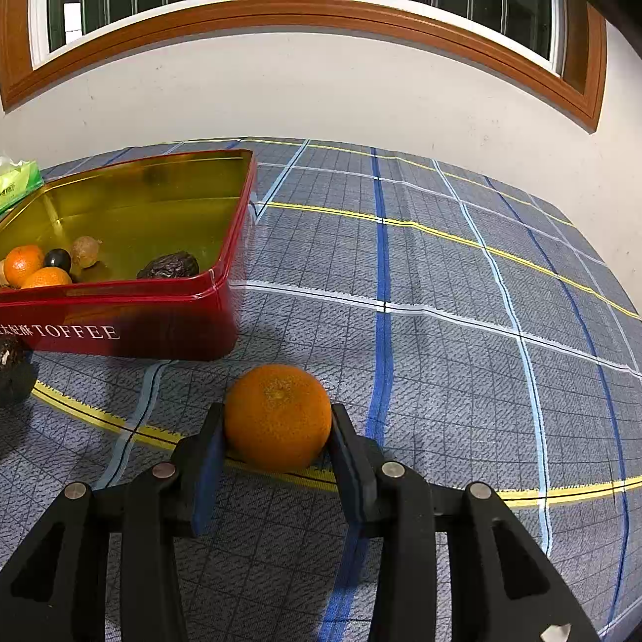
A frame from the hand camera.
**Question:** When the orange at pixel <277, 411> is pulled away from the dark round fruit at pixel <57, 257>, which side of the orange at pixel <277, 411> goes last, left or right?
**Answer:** left

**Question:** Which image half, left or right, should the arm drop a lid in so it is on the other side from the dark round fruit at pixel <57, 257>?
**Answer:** right

